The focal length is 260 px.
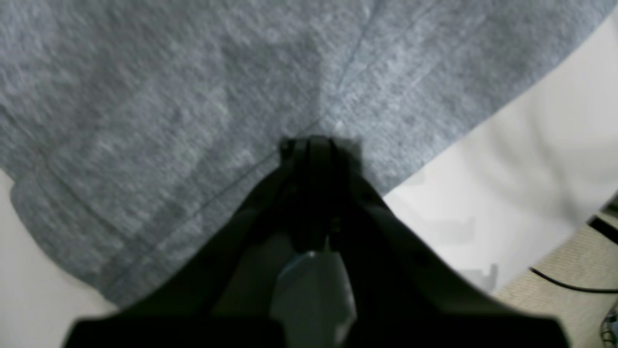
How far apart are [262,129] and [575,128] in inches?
5.75

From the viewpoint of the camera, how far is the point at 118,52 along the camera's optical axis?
0.106 m

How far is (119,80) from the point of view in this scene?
10.9 centimetres

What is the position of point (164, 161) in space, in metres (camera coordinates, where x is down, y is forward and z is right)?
(-0.007, 0.117, -0.067)

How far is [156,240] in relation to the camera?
5.02 inches

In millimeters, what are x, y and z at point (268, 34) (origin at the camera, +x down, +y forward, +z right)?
(-59, 109, -19)

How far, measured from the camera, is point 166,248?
0.129m

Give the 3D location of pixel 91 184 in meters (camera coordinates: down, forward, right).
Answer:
(0.003, 0.117, -0.100)

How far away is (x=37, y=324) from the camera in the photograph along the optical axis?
0.438 feet

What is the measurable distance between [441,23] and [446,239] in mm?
105

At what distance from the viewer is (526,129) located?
0.122m

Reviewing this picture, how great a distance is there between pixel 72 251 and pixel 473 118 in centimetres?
19.8

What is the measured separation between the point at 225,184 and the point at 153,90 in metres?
0.050

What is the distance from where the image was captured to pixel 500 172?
12.7cm

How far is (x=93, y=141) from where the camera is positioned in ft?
0.372

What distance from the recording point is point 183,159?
0.118 metres

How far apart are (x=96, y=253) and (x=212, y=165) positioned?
0.070 m

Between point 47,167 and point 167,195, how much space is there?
54mm
